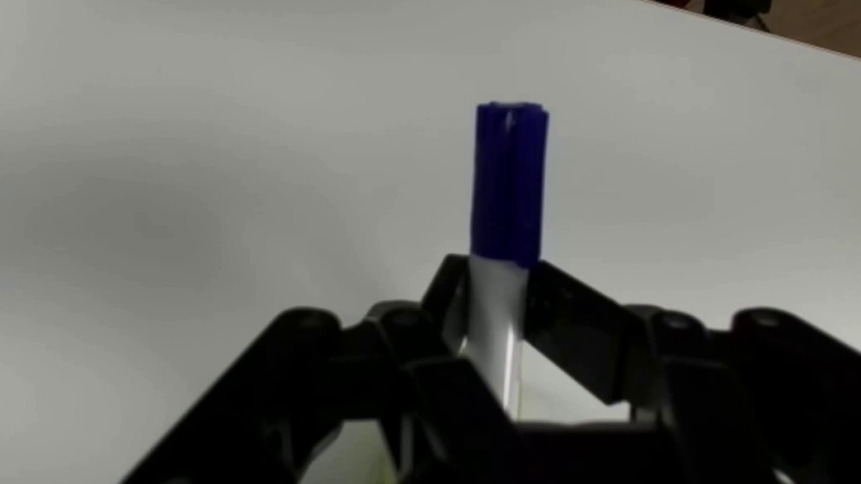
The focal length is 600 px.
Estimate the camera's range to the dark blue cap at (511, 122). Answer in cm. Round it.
15cm.
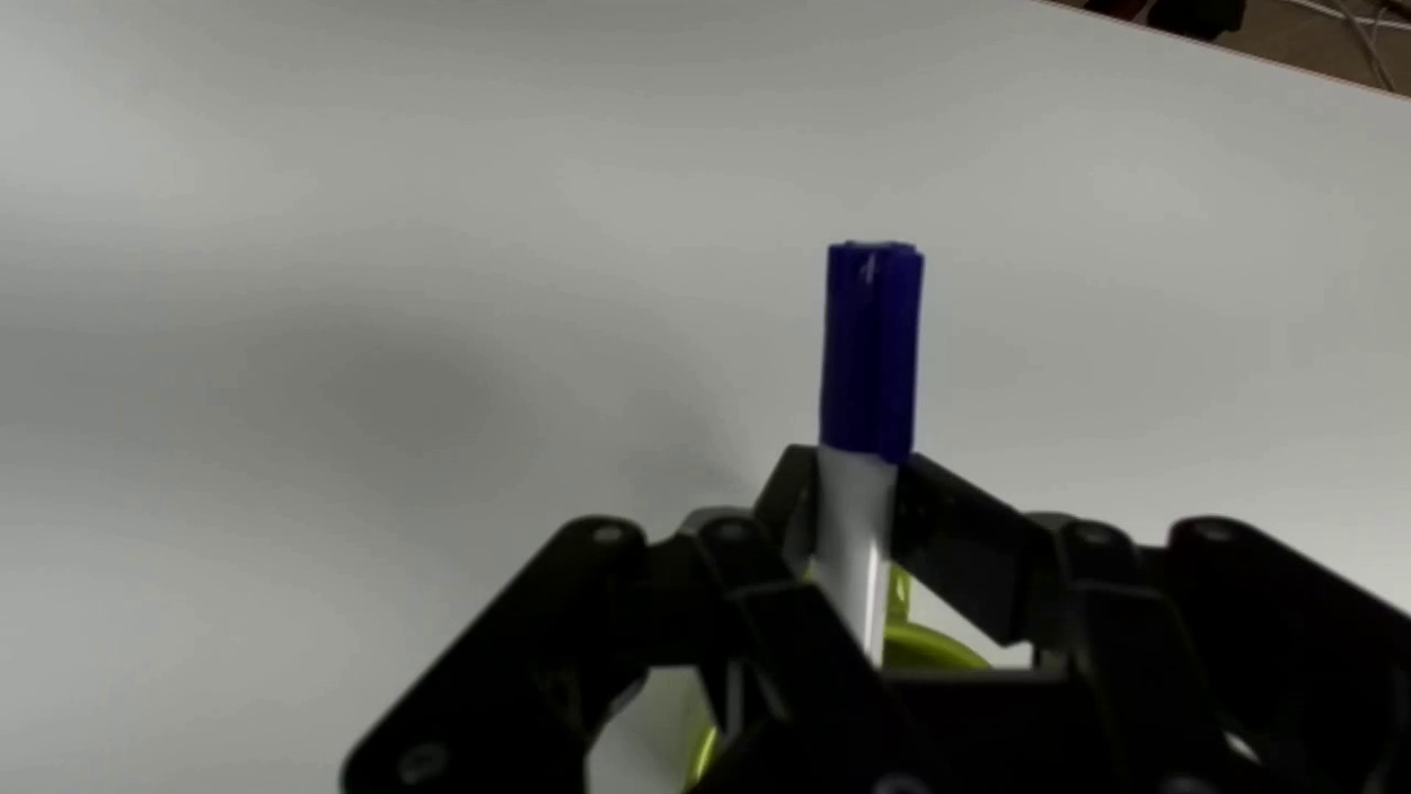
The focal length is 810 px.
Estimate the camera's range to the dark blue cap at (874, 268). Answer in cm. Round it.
15cm.
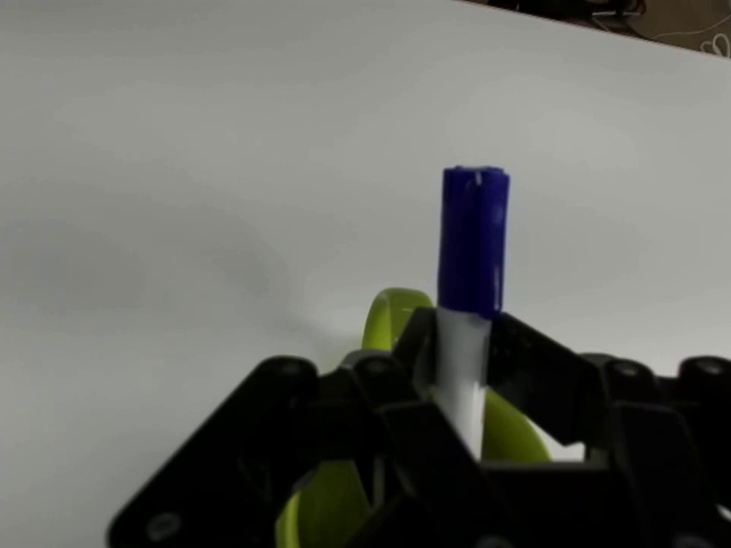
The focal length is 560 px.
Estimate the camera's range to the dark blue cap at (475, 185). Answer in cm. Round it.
15cm.
